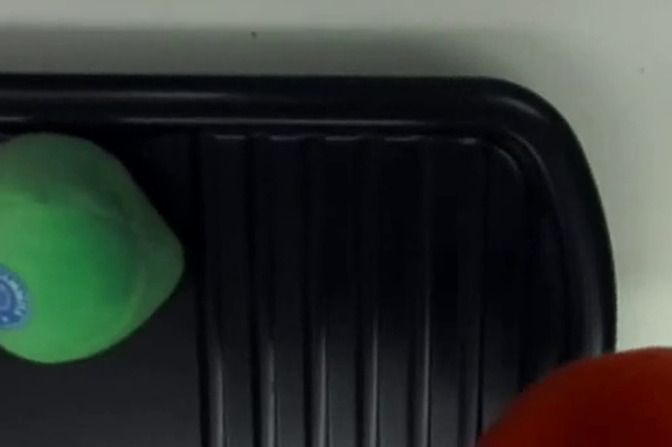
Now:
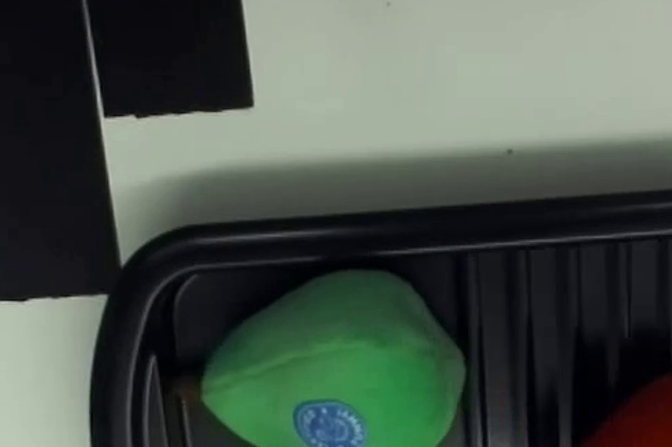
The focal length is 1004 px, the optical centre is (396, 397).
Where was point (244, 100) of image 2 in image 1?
out of view
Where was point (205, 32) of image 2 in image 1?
out of view
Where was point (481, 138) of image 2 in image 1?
[224, 16]
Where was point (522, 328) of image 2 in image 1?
[260, 227]
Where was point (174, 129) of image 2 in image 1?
out of view
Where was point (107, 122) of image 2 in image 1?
out of view
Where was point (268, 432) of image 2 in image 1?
out of view
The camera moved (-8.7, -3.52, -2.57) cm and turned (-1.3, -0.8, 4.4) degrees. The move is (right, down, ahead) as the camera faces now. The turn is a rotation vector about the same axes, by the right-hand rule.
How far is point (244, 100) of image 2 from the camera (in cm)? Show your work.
Match in image 1: out of view, so can't triangulate
Estimated depth ~ 33.2 cm
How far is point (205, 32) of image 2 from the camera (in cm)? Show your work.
Match in image 1: out of view, so can't triangulate
Estimated depth ~ 32.6 cm
